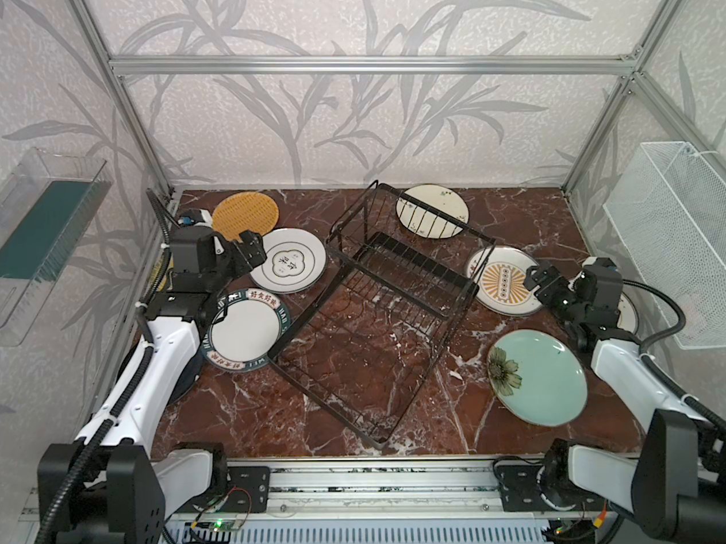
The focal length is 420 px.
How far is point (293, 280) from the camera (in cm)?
104.9
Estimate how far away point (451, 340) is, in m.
0.940
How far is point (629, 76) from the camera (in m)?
0.984
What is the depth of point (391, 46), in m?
0.966
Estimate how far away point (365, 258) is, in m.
1.058
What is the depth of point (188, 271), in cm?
62.2
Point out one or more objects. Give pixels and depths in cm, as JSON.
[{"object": "white wire mesh basket", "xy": [717, 274], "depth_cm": 63.9}]
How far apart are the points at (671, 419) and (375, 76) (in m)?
0.855
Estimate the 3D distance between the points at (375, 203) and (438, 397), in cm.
42.2
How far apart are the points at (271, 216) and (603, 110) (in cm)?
91.1
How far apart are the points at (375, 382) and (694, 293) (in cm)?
63.7
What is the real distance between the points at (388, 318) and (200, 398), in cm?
43.6
